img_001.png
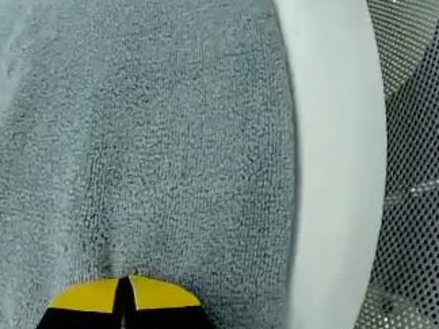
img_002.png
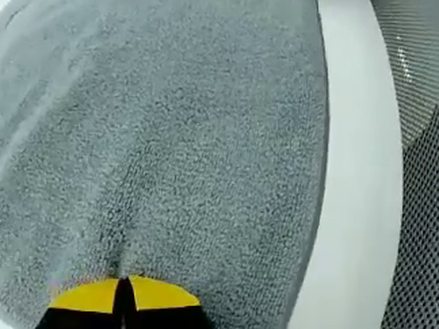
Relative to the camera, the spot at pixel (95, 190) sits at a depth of one hundred thirty-four millimetres.
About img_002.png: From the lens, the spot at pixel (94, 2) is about two hundred twenty-three millimetres away.
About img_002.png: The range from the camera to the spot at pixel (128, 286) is one hundred two millimetres.
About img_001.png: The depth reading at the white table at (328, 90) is one hundred thirty-five millimetres.
